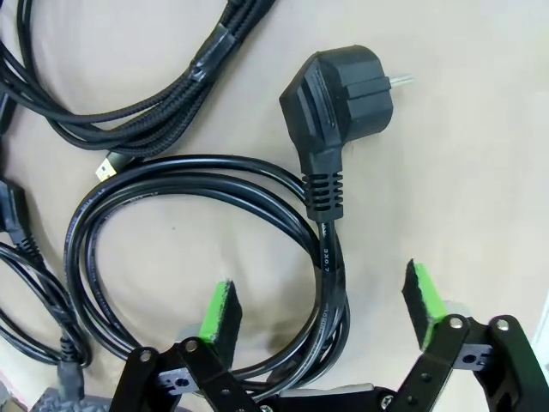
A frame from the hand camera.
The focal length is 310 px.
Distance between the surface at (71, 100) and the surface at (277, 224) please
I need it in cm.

about 13.0 centimetres

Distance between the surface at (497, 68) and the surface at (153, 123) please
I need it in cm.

about 17.6 centimetres

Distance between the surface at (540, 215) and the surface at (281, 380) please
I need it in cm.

about 19.2 centimetres

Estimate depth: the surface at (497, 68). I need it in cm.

about 12.3 centimetres

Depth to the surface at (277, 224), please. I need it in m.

about 0.146 metres

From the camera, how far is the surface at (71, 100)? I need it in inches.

about 5.4 inches

